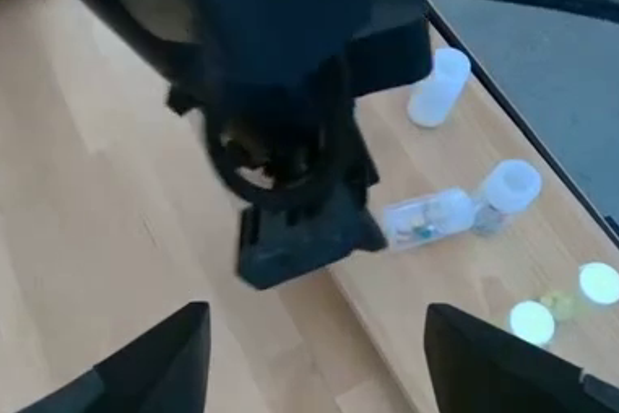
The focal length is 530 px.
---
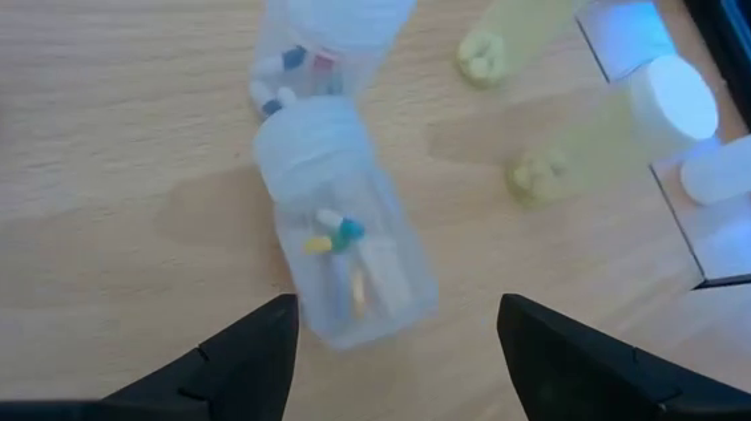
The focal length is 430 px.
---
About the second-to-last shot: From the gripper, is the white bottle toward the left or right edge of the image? right
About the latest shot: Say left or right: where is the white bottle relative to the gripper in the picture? right
